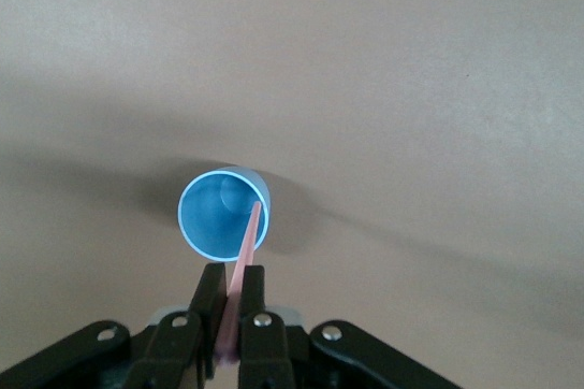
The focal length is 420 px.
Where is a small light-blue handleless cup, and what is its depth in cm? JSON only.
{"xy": [214, 207], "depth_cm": 43.0}
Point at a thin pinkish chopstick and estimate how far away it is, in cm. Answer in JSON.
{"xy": [227, 355], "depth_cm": 12.4}
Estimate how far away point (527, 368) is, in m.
0.43
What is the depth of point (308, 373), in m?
0.11
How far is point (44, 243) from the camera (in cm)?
48.9
